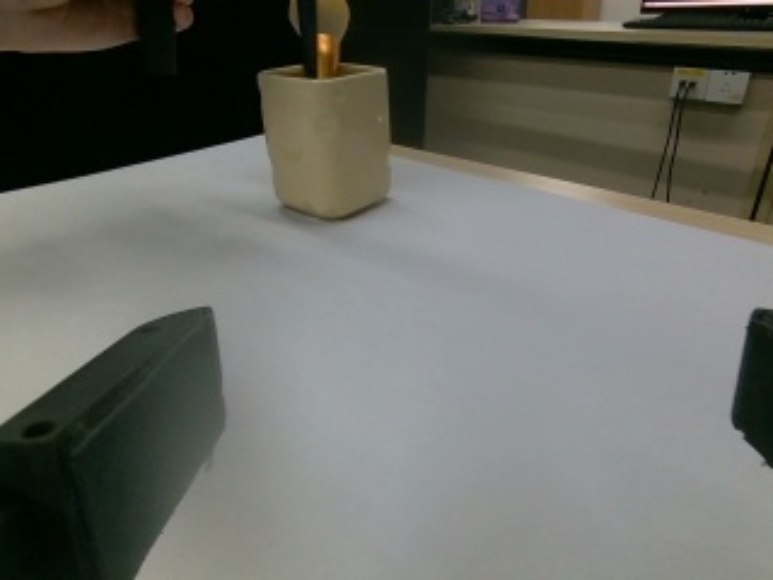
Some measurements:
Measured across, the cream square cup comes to 9.6 centimetres.
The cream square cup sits 37.9 centimetres from the camera.
